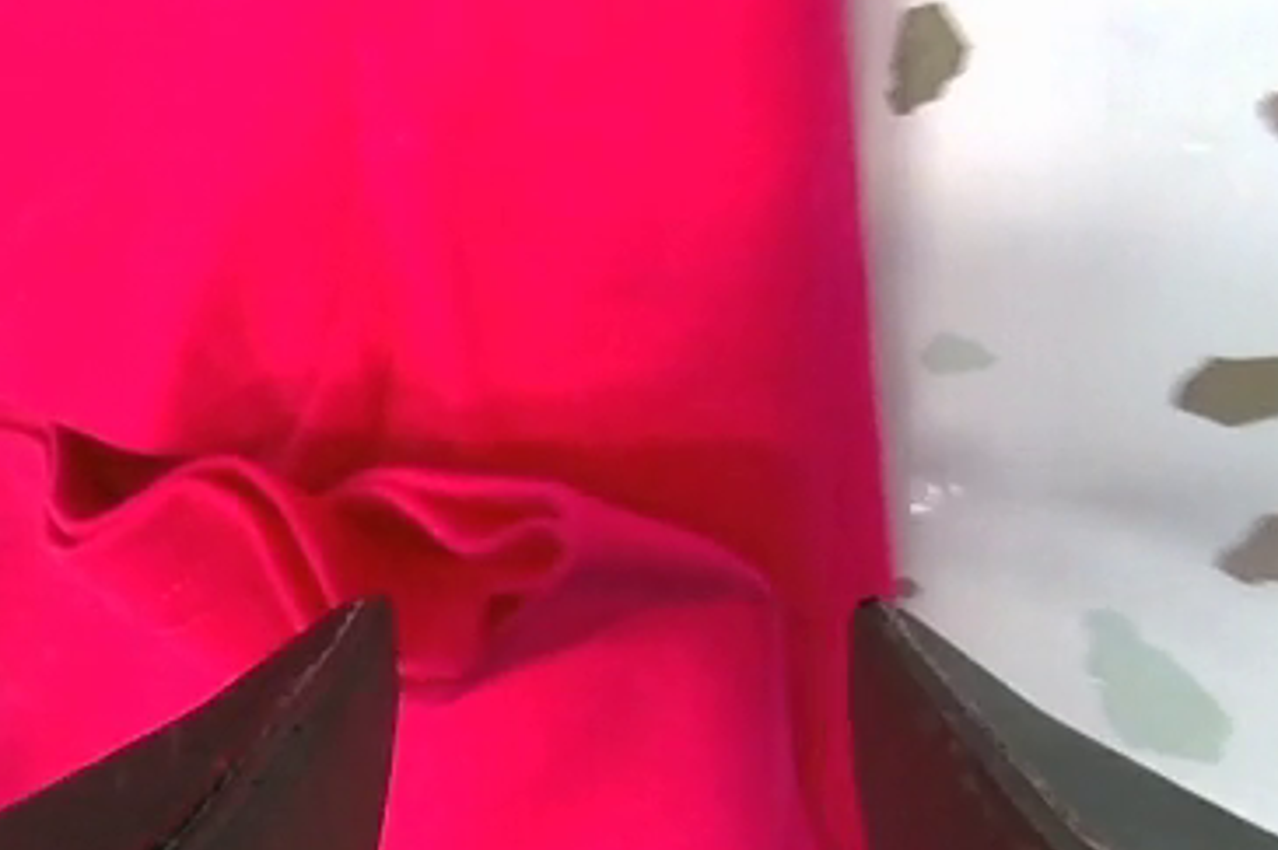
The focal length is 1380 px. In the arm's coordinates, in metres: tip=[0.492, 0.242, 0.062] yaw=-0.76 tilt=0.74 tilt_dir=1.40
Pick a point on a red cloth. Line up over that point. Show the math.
Red cloth: pixel (239, 57)
Spot straight below the gripper: (754, 523)
Offset right in the image: about -0.081 m
Offset up in the image: about 0.059 m
Image right, in the arm's axes = (cos(yaw), sin(yaw)) = (cos(-0.76), sin(-0.76)) = (0.725, -0.689)
Image up, in the arm's axes = (-sin(yaw), cos(yaw)) = (0.689, 0.725)
Move = offset right * image right + offset up * image up = -0.081 * (0.725, -0.689) + 0.059 * (0.689, 0.725) = (-0.018, 0.099) m
Target = tip + move = (0.492, 0.242) + (-0.018, 0.099) = (0.474, 0.341) m
Length of the move = sqrt((-0.018)^2 + 0.099^2) = 0.101 m
Lined up already (within 0.02 m)? 0.101 >= 0.02, so no
